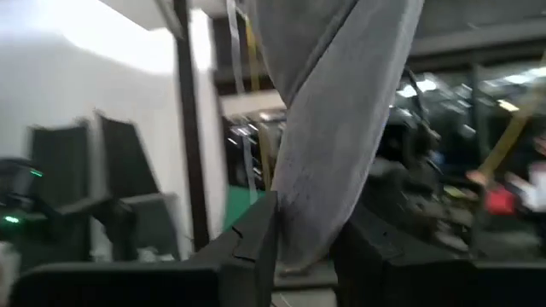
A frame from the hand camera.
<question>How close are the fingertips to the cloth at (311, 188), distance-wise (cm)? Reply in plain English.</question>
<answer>About 1.4 cm from the cloth at (311, 188).</answer>
